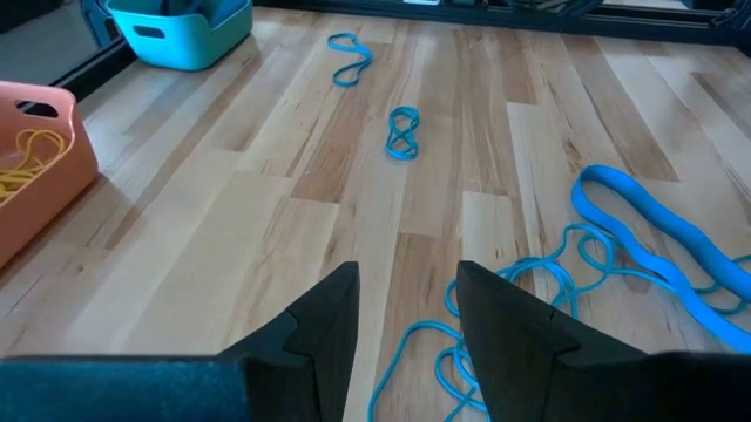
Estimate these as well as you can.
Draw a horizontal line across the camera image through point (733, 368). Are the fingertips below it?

No.

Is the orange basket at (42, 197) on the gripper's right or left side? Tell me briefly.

Easy: left.

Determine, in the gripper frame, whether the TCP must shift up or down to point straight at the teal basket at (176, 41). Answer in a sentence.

You'd move up.

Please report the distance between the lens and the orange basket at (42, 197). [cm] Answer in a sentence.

I'd estimate 24 cm.

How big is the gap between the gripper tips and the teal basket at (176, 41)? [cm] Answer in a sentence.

The gap is 39 cm.

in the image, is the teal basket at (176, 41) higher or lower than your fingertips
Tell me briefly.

In the image, the teal basket at (176, 41) appears higher than the fingertips.

